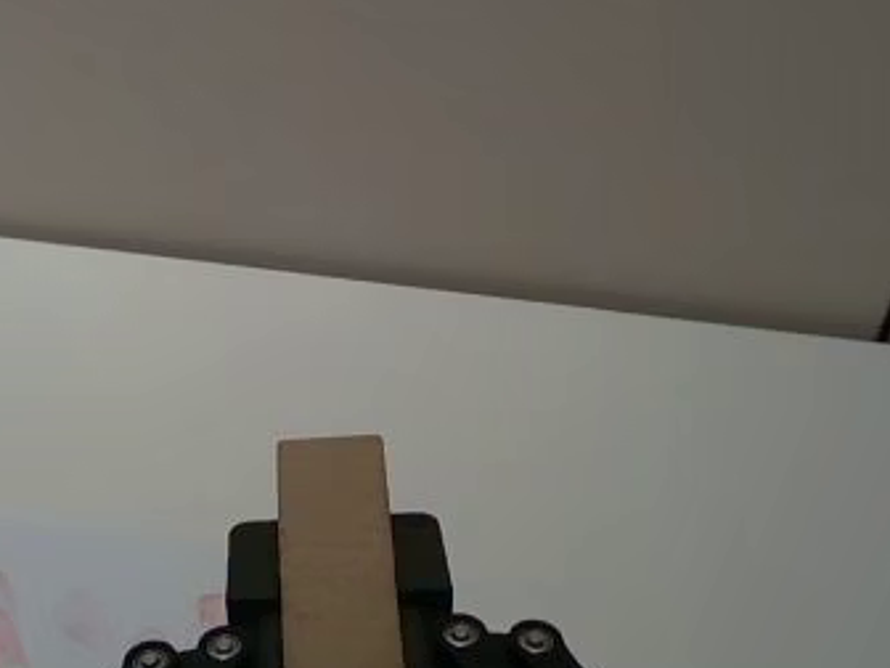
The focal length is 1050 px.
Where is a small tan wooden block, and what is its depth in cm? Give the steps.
Position in the image: (343, 640)
Endpoints: (282, 604), (396, 596)
Size in pixels = √((396 - 282)² + (604 - 596)²) = 114 px
Actual size ≈ 1.7 cm
Distance = focal length × actual size / size in pixels = 1050 × 1.7 / 114 = 15.7 cm
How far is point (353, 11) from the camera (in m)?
0.368
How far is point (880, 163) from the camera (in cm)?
35.6
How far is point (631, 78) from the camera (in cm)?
35.8
